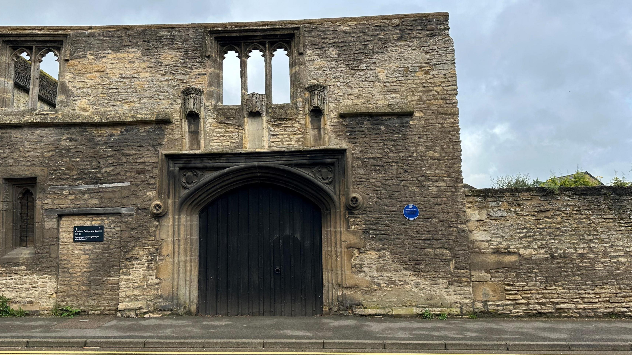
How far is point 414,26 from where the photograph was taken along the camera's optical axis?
30.2 feet

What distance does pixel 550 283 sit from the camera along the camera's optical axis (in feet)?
28.5

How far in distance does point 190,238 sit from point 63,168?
2.88 m

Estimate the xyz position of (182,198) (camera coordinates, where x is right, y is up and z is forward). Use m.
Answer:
(-2.56, -0.40, 8.71)

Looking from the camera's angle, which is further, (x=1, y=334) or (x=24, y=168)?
(x=24, y=168)

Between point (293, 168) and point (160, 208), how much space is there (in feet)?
8.58

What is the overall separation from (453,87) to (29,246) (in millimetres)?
8935

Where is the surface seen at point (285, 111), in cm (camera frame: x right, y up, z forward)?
(-61, 130, 909)

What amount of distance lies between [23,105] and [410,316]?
10739 mm

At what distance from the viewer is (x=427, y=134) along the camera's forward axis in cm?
893

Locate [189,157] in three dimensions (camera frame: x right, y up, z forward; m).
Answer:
(-2.45, 0.39, 8.80)

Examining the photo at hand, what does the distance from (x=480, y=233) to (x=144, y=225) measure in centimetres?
639

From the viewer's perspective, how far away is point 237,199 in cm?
907

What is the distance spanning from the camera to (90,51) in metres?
9.22

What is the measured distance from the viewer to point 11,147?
892 centimetres

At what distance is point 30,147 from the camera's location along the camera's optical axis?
8926 mm

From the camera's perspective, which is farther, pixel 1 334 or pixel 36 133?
pixel 36 133

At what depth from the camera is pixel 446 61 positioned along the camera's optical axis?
9068mm

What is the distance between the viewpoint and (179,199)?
8.72 m

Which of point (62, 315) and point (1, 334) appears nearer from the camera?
point (1, 334)

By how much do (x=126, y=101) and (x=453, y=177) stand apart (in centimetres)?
659
